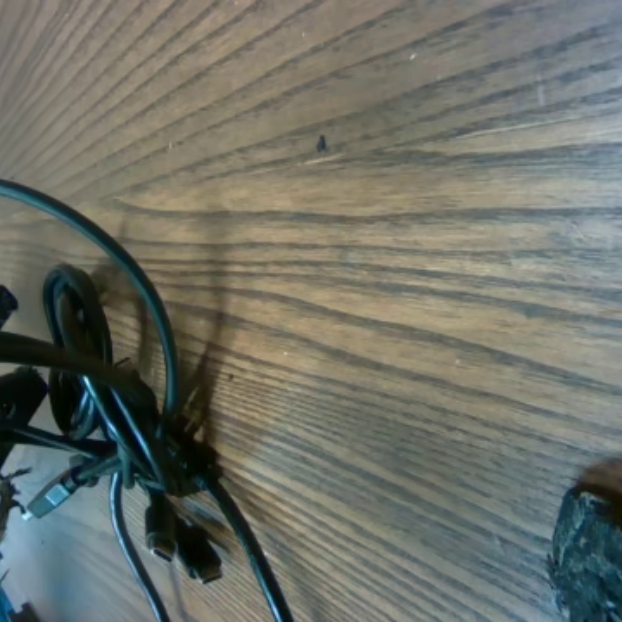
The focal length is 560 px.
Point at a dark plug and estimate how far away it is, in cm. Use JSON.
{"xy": [199, 560], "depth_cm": 20.1}
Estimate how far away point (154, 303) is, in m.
0.187
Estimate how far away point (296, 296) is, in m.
0.142
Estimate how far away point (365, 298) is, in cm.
12.4
